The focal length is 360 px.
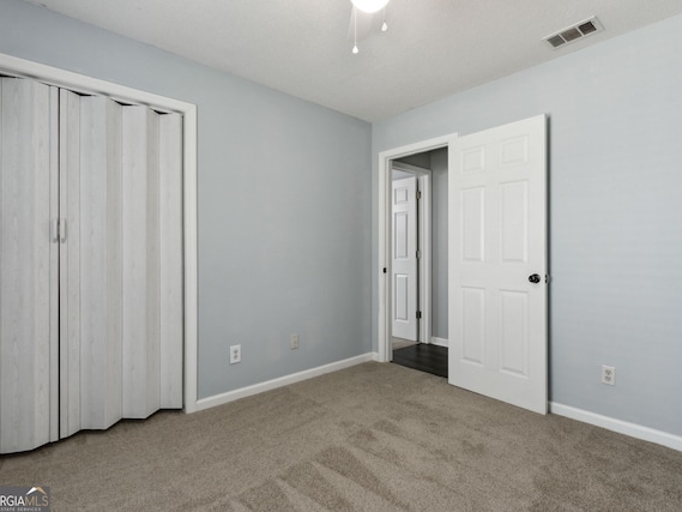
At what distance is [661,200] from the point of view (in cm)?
212

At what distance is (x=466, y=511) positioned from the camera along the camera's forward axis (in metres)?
1.59

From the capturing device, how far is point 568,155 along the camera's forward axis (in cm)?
250

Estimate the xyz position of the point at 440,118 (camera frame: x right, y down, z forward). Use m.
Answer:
(0.92, -1.27, 3.30)

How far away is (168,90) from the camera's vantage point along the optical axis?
8.60ft

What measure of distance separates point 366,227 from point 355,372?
1499mm

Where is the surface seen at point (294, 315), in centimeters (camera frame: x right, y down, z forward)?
(-42, 54, 332)

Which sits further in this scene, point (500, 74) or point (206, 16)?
point (500, 74)

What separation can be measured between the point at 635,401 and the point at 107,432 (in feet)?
10.9

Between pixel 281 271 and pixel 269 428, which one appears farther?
pixel 281 271

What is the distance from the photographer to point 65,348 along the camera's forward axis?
2.26 metres

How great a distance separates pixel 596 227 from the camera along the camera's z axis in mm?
2374

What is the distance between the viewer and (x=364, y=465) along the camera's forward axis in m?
1.95

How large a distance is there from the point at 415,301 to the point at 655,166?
299 centimetres

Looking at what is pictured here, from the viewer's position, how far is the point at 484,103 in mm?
2967

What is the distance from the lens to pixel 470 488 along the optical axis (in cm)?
174

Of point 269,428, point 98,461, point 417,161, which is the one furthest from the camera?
point 417,161

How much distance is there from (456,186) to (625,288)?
143 cm

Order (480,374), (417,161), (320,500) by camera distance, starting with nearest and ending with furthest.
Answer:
1. (320,500)
2. (480,374)
3. (417,161)

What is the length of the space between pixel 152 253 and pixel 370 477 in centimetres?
199

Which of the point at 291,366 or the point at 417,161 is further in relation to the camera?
the point at 417,161

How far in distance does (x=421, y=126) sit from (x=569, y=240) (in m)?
1.72

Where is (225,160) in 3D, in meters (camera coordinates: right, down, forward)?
(-0.89, -0.75, 2.89)
